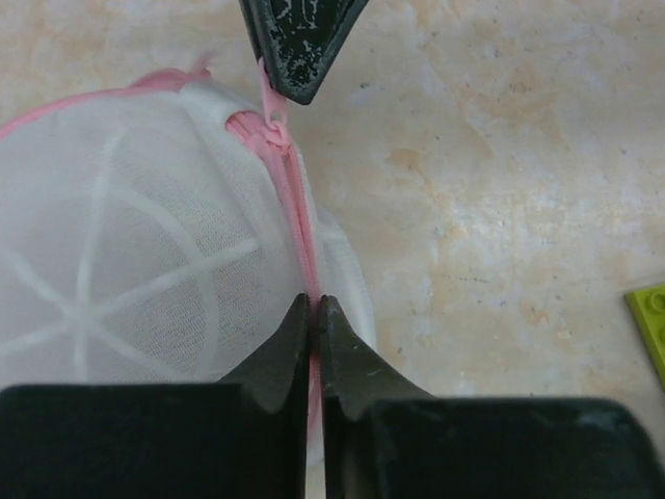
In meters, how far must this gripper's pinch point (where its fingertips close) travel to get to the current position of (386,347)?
0.109

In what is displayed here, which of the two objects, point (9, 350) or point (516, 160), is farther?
point (516, 160)

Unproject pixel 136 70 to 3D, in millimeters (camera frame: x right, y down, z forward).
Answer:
(-143, -131, 320)

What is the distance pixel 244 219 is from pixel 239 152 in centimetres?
2.2

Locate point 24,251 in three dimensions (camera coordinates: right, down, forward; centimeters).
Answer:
(-11.5, 0.1, 16.2)

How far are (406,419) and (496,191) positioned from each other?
0.246 meters

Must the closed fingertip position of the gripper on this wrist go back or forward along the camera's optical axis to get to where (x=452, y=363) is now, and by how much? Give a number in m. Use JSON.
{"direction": "forward", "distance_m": 0.090}

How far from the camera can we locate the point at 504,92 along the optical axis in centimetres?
27.2

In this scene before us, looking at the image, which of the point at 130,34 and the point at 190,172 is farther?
the point at 130,34

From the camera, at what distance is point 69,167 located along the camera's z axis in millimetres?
158

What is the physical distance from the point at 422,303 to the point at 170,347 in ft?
0.459

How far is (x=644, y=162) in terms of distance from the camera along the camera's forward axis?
0.818 feet

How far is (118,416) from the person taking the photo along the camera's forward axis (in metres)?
0.032

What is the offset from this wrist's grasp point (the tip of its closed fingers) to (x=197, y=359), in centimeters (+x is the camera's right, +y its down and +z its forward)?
(-4.3, 2.0, 1.0)

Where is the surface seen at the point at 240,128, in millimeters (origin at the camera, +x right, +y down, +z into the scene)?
(-29, -39, 142)

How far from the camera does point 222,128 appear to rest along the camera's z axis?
0.475ft

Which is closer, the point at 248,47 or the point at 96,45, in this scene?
the point at 248,47

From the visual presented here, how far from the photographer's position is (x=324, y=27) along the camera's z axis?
4.85 inches

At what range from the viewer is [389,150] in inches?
10.80

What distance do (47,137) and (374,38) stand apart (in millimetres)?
213

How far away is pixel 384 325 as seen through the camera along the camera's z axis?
249 millimetres

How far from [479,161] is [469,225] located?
39 mm

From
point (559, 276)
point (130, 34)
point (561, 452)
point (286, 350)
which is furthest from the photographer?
point (130, 34)

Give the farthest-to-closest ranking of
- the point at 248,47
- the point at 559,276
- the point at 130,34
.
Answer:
the point at 130,34 → the point at 248,47 → the point at 559,276

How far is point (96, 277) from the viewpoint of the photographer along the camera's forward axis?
161mm

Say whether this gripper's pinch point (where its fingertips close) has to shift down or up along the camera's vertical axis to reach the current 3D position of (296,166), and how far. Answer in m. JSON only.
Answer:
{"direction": "up", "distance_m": 0.045}

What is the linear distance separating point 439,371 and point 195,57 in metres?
0.264
